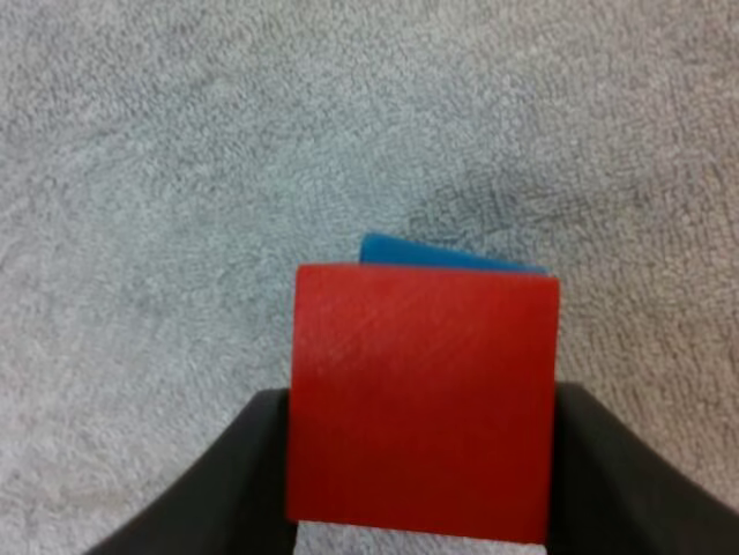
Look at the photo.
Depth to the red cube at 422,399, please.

About 11.3 cm.

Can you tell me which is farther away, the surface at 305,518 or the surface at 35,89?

The surface at 35,89.

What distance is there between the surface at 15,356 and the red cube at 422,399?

About 14.6 cm.

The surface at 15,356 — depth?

About 20.6 cm.

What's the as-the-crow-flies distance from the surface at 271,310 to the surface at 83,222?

About 6.0 cm.

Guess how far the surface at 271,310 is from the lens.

About 19.6 cm.

